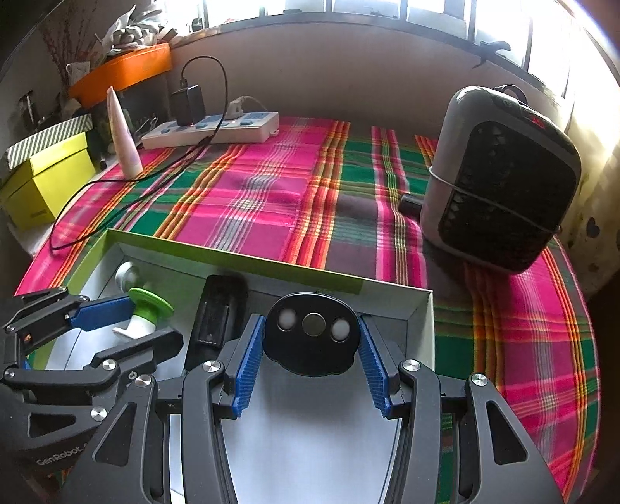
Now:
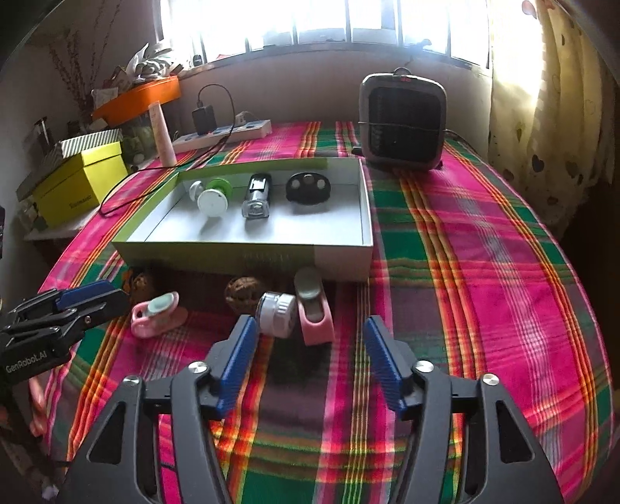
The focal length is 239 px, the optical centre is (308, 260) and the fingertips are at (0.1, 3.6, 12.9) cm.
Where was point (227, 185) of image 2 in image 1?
[159, 302]
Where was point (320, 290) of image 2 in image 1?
out of view
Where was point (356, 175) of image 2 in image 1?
[413, 310]
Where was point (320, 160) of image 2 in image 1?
[349, 270]
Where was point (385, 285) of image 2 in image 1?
out of view
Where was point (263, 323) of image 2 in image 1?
out of view
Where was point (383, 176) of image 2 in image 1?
[449, 290]
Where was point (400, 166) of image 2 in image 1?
[476, 265]
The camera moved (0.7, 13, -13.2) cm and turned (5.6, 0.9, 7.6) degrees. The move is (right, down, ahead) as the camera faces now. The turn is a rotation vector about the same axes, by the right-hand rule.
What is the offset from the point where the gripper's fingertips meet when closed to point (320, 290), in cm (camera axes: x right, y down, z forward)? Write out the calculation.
Match in image 1: out of view, so can't triangulate
Estimated depth: about 14.4 cm
Right of the camera = (x - centre x) * depth / focal length = (320 - 308) * 14.4 / 239 = 0.7 cm
Down from the camera = (y - centre y) * depth / focal length = (290 - 260) * 14.4 / 239 = 1.8 cm
From the fingertips = (right, down, depth) - fingertips = (0.7, 1.8, 14.4) - (0.1, 3.6, 12.9) = (0.6, -1.8, 1.5) cm
Between the fingers? no
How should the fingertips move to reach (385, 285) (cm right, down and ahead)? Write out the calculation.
Match in image 1: out of view, so can't triangulate
Estimated depth: about 16.8 cm
Right of the camera: about 5.6 cm
Down from the camera: about 1.8 cm
From the fingertips = (right, down, depth) - fingertips = (5.6, 1.8, 16.8) - (0.1, 3.6, 12.9) = (5.5, -1.8, 3.9) cm
Between the fingers? no
